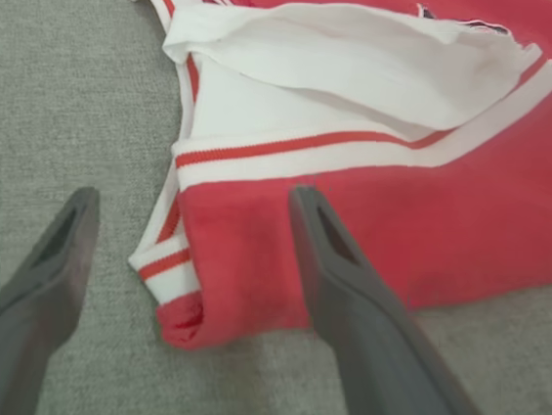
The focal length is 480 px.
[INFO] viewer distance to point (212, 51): 0.17 metres
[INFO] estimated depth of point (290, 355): 0.13 metres
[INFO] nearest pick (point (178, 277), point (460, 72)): point (178, 277)
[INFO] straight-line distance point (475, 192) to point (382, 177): 0.03 metres
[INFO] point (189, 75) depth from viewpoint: 0.17 metres
